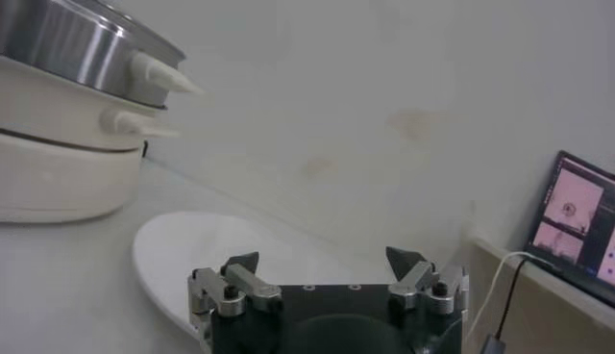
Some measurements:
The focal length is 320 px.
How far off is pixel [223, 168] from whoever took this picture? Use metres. 0.703
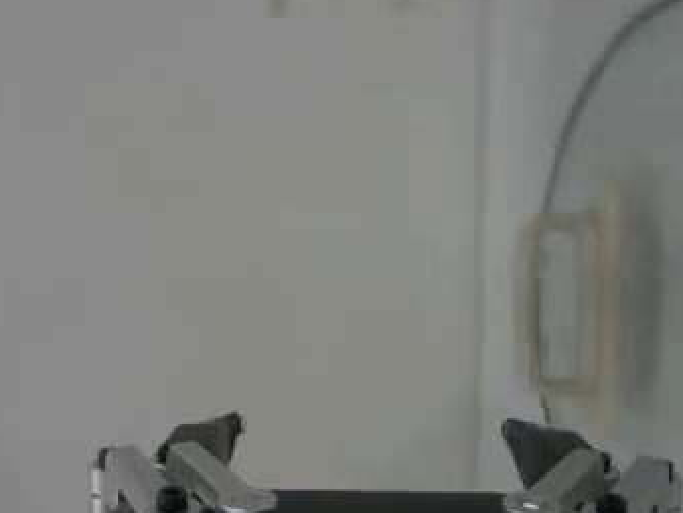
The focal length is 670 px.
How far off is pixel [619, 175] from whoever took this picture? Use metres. 0.370
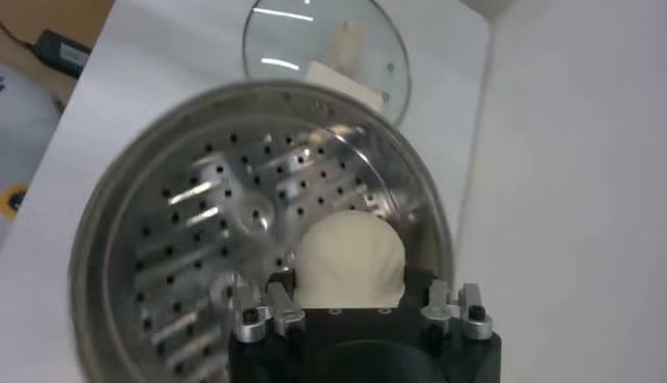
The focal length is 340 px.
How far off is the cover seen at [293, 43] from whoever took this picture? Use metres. 0.524
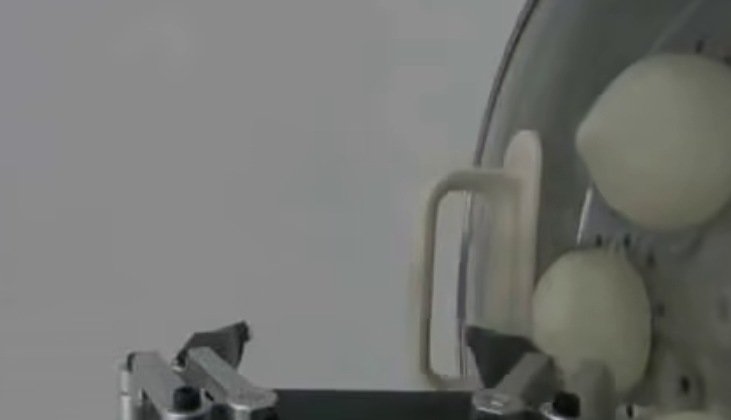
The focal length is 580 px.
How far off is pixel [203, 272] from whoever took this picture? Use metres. 0.533
